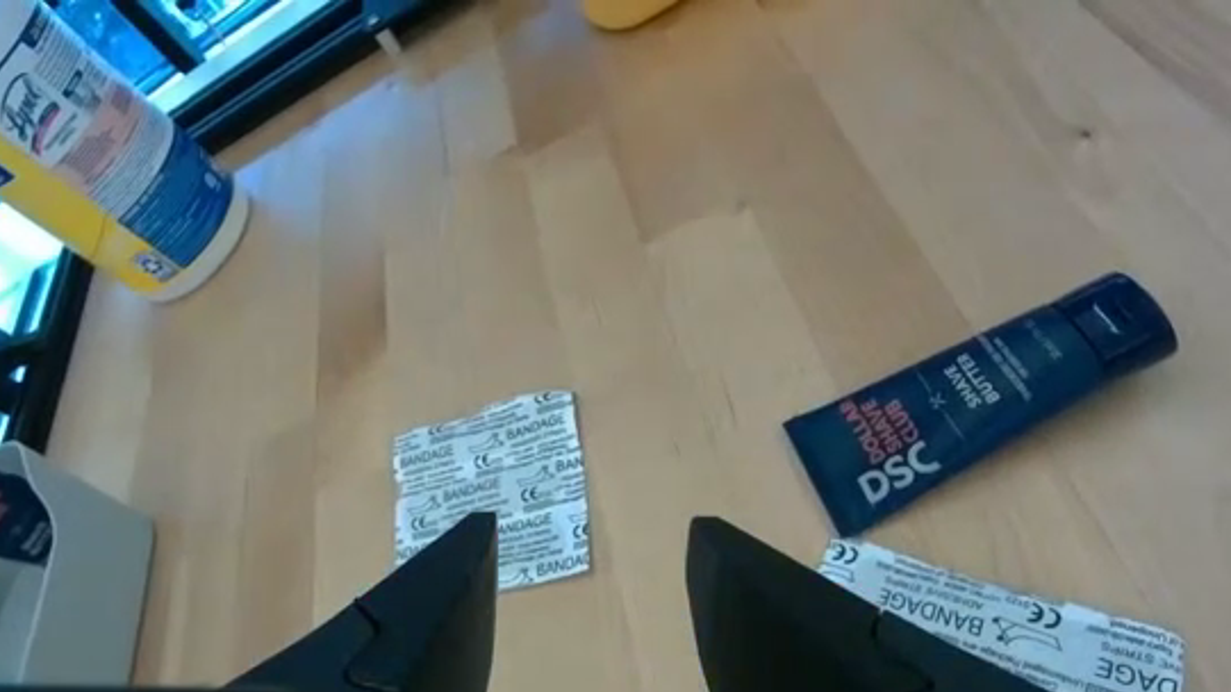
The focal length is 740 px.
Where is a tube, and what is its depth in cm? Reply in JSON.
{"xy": [904, 433], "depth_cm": 22.9}
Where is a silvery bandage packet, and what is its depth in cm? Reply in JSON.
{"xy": [494, 463], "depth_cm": 31.5}
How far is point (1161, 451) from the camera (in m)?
0.20
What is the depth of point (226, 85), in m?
0.59
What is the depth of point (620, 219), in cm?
34.7
